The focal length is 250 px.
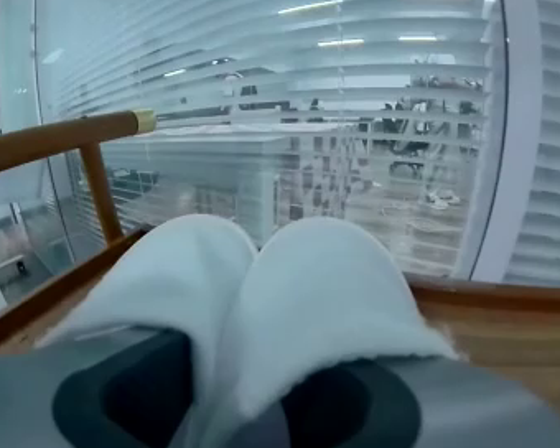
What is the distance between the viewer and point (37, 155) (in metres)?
0.129

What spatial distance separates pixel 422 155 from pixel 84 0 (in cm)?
71.7

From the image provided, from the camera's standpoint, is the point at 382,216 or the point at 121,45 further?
the point at 121,45

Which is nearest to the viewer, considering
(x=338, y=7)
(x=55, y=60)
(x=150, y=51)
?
(x=338, y=7)

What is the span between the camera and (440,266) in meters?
0.275

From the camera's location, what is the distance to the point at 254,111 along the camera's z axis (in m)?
0.295

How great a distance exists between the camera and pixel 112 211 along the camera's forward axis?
0.215 m

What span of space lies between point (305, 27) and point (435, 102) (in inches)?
6.33

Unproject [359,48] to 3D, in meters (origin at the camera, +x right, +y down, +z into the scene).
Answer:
(0.090, -0.179, 0.220)

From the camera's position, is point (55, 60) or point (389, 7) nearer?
point (389, 7)

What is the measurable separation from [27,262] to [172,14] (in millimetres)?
1687

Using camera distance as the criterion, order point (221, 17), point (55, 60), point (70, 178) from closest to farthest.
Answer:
point (221, 17) → point (55, 60) → point (70, 178)

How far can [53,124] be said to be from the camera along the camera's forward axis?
139 mm

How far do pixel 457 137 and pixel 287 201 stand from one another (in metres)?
0.208

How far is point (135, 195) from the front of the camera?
46.5cm

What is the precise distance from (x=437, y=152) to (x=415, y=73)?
0.082m

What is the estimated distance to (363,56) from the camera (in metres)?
0.223

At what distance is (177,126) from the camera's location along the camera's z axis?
1.159 ft

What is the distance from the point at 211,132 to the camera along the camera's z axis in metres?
0.332

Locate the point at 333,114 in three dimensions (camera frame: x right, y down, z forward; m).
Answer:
(0.062, -0.120, 0.260)

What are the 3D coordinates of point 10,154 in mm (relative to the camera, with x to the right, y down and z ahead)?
(-187, -45, 108)

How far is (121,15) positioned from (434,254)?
0.625 meters

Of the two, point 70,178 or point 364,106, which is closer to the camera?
point 364,106
